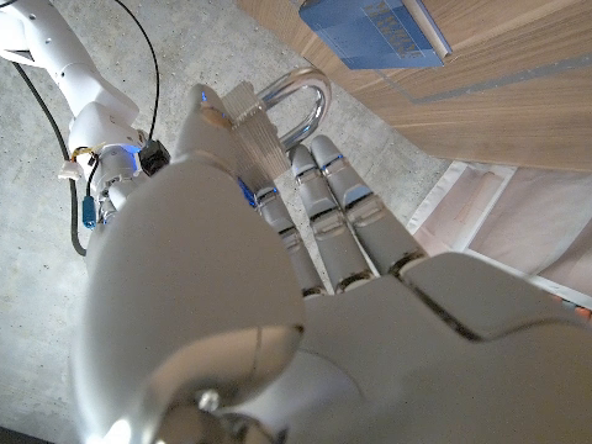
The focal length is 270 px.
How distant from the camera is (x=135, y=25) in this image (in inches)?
28.14

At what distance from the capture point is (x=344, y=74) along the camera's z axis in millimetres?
745

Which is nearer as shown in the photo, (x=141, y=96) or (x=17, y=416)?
(x=141, y=96)

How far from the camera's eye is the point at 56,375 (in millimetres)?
919

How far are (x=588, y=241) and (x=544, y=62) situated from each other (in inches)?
12.09

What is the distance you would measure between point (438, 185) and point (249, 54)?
652 mm

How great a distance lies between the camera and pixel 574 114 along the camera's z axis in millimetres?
429

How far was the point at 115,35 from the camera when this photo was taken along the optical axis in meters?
0.711

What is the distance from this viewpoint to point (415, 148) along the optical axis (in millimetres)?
933

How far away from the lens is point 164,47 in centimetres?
73.9

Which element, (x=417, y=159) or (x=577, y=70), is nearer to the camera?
(x=577, y=70)

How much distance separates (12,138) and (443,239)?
4.059 ft

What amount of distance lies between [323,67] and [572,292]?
691mm

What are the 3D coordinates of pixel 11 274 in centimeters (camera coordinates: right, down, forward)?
(-92.2, 15.6, 80.7)

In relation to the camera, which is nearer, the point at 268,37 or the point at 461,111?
the point at 461,111

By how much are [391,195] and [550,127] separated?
48.8 centimetres

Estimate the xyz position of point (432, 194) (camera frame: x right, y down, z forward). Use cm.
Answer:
(39.9, -7.4, 85.5)

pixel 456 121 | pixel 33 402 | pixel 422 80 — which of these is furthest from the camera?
pixel 33 402

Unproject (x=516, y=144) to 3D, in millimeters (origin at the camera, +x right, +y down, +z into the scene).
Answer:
(430, -139, 585)

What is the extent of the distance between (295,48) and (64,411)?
1.428 meters

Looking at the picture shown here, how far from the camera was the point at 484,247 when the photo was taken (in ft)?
2.216

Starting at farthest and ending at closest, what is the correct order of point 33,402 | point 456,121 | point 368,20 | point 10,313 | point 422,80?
point 33,402 > point 10,313 > point 456,121 > point 422,80 > point 368,20

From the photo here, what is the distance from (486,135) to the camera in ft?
2.024
